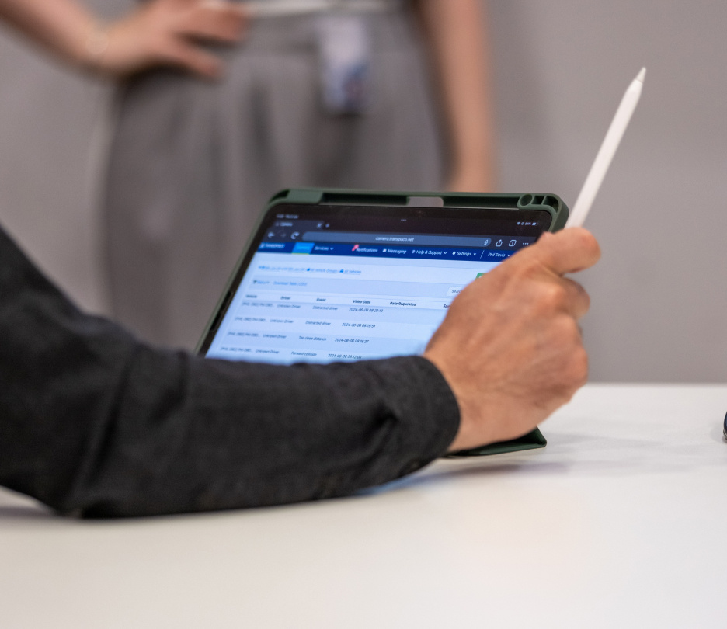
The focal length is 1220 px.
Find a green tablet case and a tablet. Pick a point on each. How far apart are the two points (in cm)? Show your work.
Green tablet case: pixel (417, 200), depth: about 88.0 cm
Tablet: pixel (365, 273), depth: about 84.8 cm
Offset in the image plane: about 6.5 cm
Depth offset = 88.0 - 84.8 = 3.2 cm
Straight-line distance = sqrt(offset in the image plane^2 + depth offset^2) = sqrt(6.5^2 + 3.2^2) = 7.2 cm
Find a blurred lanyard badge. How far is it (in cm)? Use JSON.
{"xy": [345, 63], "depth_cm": 136.4}
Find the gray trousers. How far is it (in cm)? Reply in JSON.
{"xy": [246, 160], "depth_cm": 141.4}
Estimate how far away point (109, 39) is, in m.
1.443
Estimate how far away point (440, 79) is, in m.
1.487
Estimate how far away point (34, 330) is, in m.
0.645
